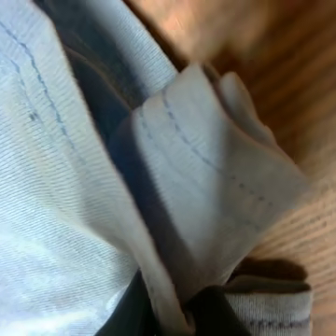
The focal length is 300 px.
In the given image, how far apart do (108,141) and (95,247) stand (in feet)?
0.134

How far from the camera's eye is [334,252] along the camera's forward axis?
0.298ft

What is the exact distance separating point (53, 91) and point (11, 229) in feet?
0.185

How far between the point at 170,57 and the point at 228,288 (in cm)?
7.6

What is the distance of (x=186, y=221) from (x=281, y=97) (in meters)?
0.044

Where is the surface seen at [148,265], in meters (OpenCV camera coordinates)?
(-0.005, 0.027, 0.085)

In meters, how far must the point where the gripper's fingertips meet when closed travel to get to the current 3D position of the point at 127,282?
0.024

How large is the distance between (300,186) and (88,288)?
0.279 ft

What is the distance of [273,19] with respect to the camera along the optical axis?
0.066 meters

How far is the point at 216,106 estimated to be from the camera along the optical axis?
0.075 metres

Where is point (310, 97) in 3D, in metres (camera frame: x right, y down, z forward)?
(0.034, -0.017, 0.072)

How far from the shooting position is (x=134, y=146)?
84 millimetres

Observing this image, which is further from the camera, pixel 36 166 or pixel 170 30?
pixel 36 166

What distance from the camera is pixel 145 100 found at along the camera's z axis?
0.266 ft

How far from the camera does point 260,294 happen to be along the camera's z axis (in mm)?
100

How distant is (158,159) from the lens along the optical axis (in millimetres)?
84

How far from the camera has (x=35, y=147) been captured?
92 millimetres

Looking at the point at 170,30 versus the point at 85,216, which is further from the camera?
the point at 85,216

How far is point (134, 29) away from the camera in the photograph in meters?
0.073

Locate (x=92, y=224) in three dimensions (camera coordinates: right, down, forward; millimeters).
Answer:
(-25, 19, 100)

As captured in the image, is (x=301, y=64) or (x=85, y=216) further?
(x=85, y=216)

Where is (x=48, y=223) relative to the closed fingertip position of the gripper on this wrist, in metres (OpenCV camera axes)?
(-0.042, -0.015, 0.010)

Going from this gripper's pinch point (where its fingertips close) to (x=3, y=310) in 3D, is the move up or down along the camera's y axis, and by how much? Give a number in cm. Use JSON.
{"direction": "down", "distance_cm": 2.9}

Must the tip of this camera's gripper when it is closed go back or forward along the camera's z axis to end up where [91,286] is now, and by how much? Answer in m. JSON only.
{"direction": "forward", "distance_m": 0.020}
